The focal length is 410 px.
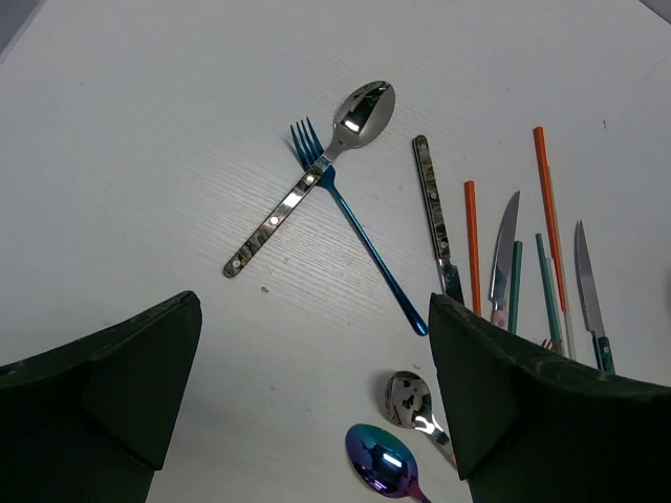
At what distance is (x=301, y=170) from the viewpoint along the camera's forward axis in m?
0.354

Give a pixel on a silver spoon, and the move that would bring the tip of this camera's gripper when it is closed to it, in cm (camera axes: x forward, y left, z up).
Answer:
(314, 173), offset (19.8, 0.6, 8.6)

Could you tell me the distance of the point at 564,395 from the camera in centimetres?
6.2

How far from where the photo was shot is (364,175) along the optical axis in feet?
1.210

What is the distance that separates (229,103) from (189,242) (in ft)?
0.401

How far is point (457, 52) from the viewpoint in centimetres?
40.6

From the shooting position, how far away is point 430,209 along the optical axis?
37.7cm

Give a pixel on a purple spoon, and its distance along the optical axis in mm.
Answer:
[380,461], 335 mm

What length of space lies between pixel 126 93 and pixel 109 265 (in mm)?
138

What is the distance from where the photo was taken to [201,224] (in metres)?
0.330

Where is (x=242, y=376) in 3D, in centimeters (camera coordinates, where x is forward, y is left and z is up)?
(32.8, 6.8, -9.7)

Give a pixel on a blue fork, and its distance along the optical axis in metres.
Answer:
[362,241], 0.363 metres

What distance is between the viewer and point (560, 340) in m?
0.403

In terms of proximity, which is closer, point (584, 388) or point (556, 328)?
point (584, 388)

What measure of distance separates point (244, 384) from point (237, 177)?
16.8 cm

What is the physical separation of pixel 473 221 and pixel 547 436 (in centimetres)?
34.3

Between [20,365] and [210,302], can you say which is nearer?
[20,365]

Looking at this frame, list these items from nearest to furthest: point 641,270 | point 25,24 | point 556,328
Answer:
point 25,24 → point 556,328 → point 641,270

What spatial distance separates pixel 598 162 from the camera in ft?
1.438

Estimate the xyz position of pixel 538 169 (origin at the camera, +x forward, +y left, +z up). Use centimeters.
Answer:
(41.8, -21.5, 8.8)
